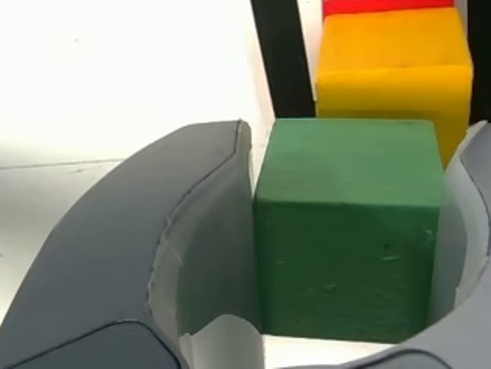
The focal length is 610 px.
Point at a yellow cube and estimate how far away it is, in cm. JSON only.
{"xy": [392, 64], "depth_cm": 15.8}
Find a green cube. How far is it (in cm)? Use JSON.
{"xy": [333, 271], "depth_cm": 12.0}
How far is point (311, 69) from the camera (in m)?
0.248
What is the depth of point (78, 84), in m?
0.272
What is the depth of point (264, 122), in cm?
26.7
